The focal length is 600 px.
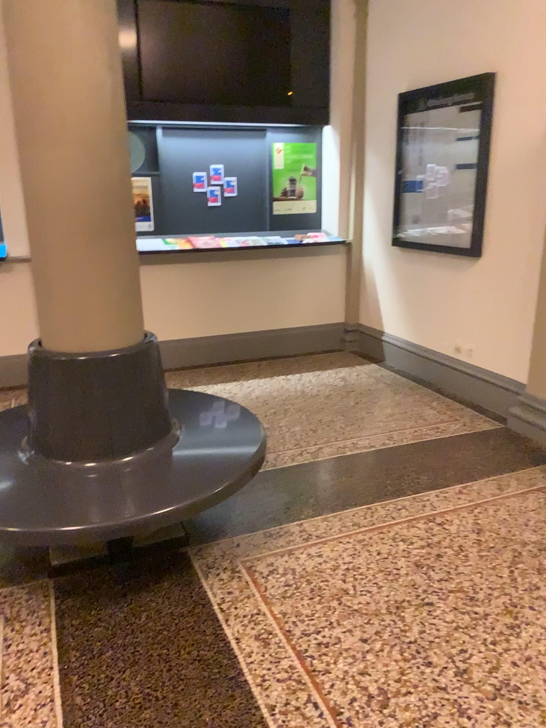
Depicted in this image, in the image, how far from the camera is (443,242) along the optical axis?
4.26m

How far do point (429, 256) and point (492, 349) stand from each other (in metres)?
0.88

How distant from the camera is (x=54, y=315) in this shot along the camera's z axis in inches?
86.7

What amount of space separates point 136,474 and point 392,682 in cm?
110

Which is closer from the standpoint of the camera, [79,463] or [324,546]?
[79,463]

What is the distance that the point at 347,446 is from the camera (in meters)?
3.50

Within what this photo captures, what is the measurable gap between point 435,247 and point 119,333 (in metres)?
2.77

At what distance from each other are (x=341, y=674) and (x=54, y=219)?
5.85 feet

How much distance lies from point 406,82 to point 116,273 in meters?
3.19

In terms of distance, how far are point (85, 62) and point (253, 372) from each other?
124 inches

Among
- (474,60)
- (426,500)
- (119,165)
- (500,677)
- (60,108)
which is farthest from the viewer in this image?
(474,60)

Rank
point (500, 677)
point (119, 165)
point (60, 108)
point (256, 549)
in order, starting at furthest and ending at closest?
point (256, 549), point (119, 165), point (60, 108), point (500, 677)

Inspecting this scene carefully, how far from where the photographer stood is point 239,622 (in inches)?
82.4

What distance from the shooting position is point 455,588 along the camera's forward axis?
2250 mm

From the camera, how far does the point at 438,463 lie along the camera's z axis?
328 centimetres

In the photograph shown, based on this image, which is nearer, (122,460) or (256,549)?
(122,460)

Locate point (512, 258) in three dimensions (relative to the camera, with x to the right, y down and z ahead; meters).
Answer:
(1.48, -0.60, 3.73)

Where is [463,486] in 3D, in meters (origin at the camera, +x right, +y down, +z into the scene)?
(0.96, 0.65, 3.02)

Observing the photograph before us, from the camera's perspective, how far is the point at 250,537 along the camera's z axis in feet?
8.57

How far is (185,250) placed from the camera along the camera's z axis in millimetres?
4863

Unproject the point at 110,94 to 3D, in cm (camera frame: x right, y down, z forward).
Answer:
(-57, -93, 215)

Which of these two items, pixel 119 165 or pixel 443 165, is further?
pixel 443 165

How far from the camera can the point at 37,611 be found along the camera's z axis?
7.09 ft
